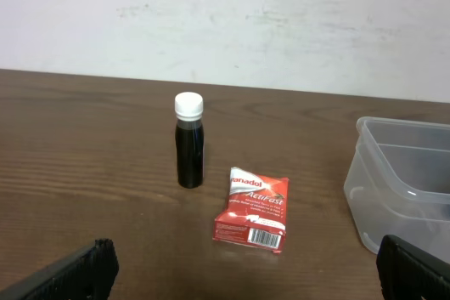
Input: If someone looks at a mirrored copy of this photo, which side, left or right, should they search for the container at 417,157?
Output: left
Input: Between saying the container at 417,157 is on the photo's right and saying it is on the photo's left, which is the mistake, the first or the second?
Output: the second
